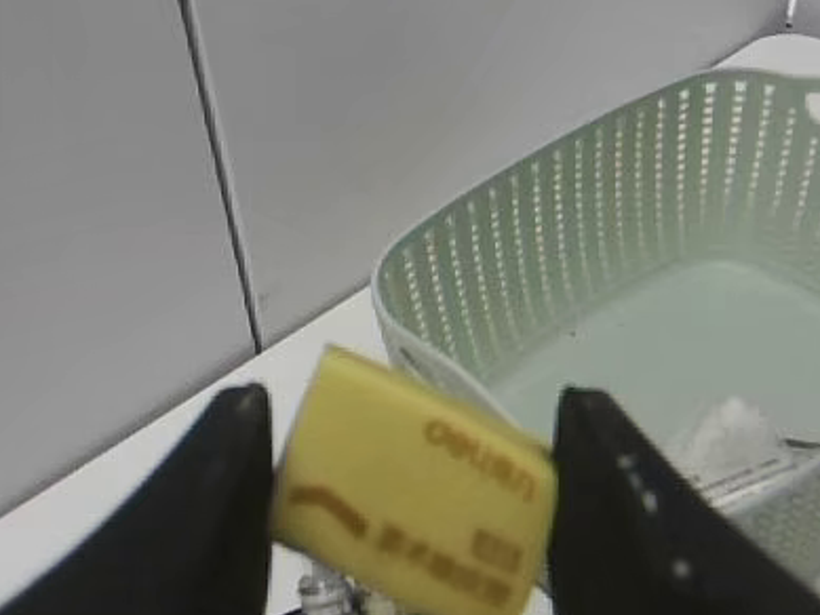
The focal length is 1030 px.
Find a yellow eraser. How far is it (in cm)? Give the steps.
Location: (422, 498)
Opposite edges: (291, 438), (543, 556)
Size in pixels = √((543 − 291)² + (556 − 438)²) = 278 px
Actual size ≈ 3.0 cm
Distance = focal length × actual size ÷ size in pixels = 1030 × 3.0 ÷ 278 = 11.1 cm
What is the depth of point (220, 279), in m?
0.414
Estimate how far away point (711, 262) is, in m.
0.457
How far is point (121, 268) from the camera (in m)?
0.380
